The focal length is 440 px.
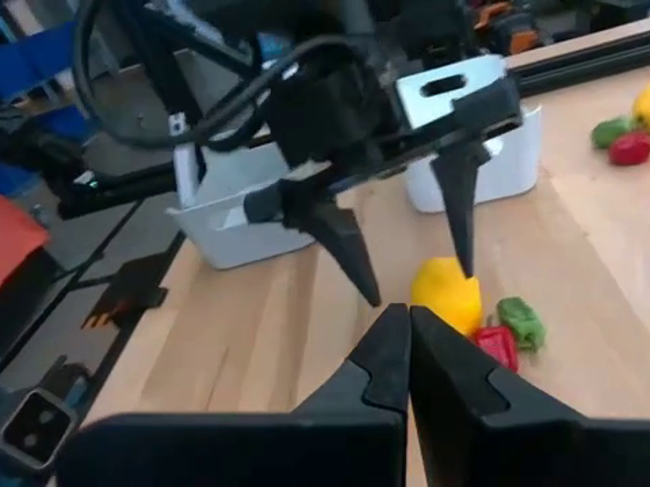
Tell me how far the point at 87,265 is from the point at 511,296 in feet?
9.192

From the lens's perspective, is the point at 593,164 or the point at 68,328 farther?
the point at 68,328

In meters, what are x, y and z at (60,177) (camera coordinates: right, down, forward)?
(-0.401, -0.100, 0.712)

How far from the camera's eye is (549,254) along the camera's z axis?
0.330 metres

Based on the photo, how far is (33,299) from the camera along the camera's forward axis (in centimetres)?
246.0

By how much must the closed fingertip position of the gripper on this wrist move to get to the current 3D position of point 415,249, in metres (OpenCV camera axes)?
(0.061, -0.013, 0.286)

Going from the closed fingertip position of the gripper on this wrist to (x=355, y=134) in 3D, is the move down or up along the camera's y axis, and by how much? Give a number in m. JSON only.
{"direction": "up", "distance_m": 0.072}

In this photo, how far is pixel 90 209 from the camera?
0.750 metres

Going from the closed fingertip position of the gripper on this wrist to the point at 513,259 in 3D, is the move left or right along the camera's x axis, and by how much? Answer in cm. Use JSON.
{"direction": "right", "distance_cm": 13.2}

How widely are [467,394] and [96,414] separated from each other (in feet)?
1.255

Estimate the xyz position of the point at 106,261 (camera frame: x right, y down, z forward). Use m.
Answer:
(-1.239, 0.105, 2.638)

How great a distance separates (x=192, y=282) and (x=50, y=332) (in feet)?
6.941

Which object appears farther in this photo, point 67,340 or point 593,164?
point 67,340

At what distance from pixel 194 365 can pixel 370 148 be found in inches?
9.41

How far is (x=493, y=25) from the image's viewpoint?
1.796 m

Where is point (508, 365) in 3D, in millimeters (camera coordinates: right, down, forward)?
(110, 74, 251)

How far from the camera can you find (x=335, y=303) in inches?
14.69

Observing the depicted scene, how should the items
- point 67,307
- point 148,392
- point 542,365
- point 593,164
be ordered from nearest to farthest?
point 542,365
point 148,392
point 593,164
point 67,307

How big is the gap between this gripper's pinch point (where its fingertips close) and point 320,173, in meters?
0.181

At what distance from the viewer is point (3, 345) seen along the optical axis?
2.213 m

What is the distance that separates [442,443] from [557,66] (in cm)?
65.0

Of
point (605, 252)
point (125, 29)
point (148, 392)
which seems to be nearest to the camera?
point (605, 252)

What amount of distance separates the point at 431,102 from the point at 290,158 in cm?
35.5

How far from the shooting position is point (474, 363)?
0.234 ft

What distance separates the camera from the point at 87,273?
2.584 meters

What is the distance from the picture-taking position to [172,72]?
0.595 meters

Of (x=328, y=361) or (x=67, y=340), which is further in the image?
(x=67, y=340)
